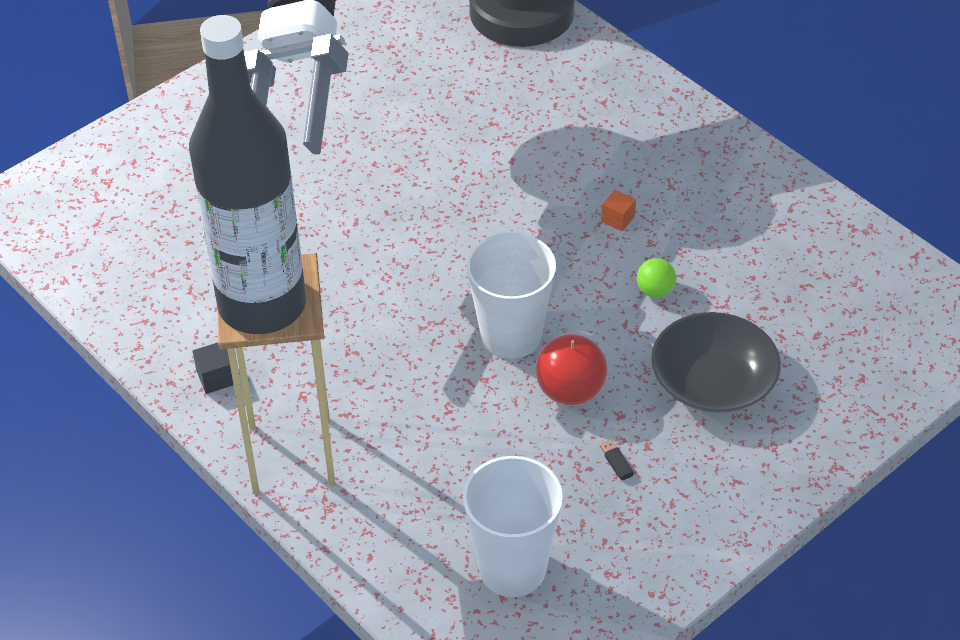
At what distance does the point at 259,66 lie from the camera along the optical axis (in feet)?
5.890

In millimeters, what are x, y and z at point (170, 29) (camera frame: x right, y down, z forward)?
(-514, -483, 3149)

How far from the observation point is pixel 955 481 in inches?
99.86

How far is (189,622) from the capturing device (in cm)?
240.8

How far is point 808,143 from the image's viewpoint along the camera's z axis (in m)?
2.964

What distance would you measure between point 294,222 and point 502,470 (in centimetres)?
29.4

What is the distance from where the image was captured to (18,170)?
6.696ft

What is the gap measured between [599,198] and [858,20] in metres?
1.310

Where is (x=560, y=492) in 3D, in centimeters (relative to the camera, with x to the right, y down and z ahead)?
(6.9, 14.7, 161.6)

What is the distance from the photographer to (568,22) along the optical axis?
2.169m

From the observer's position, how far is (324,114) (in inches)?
69.13

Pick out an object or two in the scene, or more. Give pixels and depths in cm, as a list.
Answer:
- USB stick (616,460): 176.7 cm
- cup (511,276): 186.2 cm

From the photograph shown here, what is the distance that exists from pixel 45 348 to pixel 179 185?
77.2 cm

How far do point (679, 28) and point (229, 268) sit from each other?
1757 mm

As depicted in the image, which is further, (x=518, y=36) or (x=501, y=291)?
(x=518, y=36)

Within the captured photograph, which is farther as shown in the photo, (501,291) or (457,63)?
(457,63)

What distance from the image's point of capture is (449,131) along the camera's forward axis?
2.072 metres

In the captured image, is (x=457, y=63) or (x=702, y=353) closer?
(x=702, y=353)
